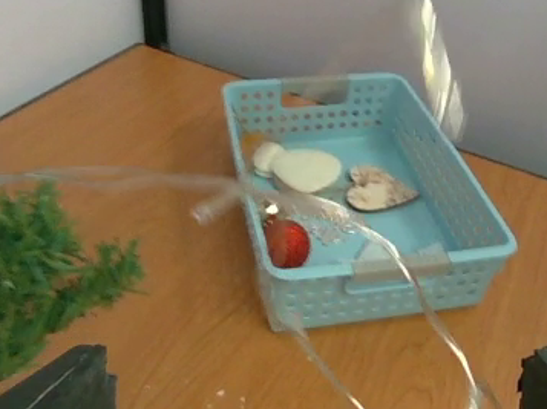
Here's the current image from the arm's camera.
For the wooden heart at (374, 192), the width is 65 mm.
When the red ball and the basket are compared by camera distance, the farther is the basket.
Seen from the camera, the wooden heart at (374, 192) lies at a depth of 647 mm.
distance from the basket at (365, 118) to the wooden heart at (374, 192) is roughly 112 mm
